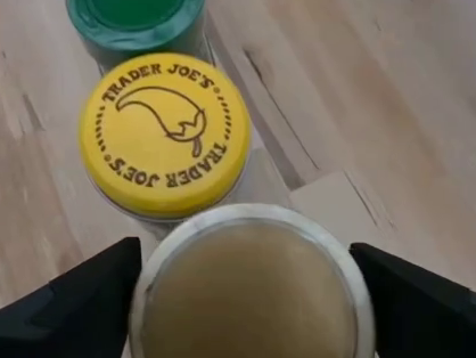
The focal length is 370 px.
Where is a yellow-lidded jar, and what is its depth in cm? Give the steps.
Pixel: (166, 121)
Edges: (90, 173), (240, 98)
Apparent size = √((240 - 90)² + (173 - 98)²) = 168 px
Real size ≈ 4.6 cm
Distance from the camera = focal length · real size / apparent size = 370 · 4.6 / 168 = 10.1 cm
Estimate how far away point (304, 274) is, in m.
0.083
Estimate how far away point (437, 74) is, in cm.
22.6
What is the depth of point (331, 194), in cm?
20.8
